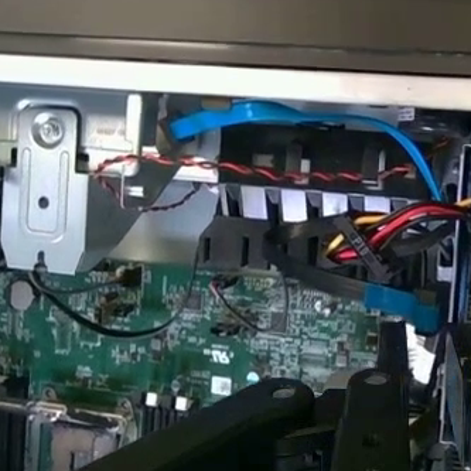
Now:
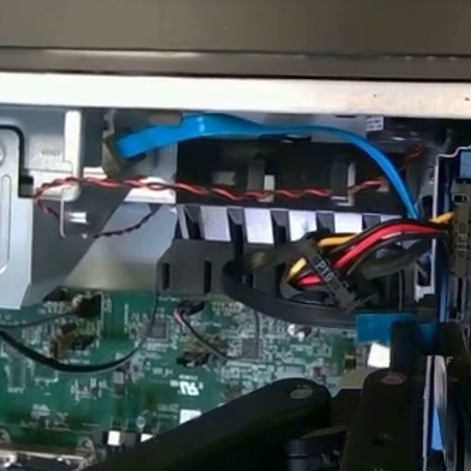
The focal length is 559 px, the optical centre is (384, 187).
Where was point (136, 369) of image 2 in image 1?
[172, 337]
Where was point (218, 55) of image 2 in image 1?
[268, 48]
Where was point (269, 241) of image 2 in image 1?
[303, 220]
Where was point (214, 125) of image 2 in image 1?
[260, 111]
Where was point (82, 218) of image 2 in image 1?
[139, 192]
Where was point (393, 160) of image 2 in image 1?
[422, 149]
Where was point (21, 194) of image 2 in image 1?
[78, 169]
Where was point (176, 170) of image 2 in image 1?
[219, 152]
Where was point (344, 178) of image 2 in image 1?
[375, 164]
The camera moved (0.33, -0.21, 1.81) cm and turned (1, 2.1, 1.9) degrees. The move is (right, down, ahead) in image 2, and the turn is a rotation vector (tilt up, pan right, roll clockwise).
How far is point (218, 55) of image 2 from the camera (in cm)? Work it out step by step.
In image 1: (268, 48)
Lens distortion: small
Without the rotation = (268, 48) rotated by (-1, -2.1, -1.9) degrees = (243, 61)
Disparity in x = 243 - 218 = 25 px
Pixels from centre = 243 - 384 = -141 px
Depth = (focal length * move right - pixels from centre * move ahead) / disparity = (559 * 0.33 - (-141) * 1.81) / 25 = (184.47 - (-255.21)) / 25 = 439.68 / 25 = 17.6 cm
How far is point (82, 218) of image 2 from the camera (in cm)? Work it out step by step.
In image 1: (139, 192)
Lens distortion: small
Without the rotation = (139, 192) rotated by (-1, -2.1, -1.9) degrees = (115, 211)
Disparity in x = 115 - 82 = 33 px
Pixels from centre = 115 - 384 = -269 px
Depth = (focal length * move right - pixels from centre * move ahead) / disparity = (559 * 0.33 - (-269) * 1.81) / 33 = (184.47 - (-486.89)) / 33 = 671.36 / 33 = 20.3 cm
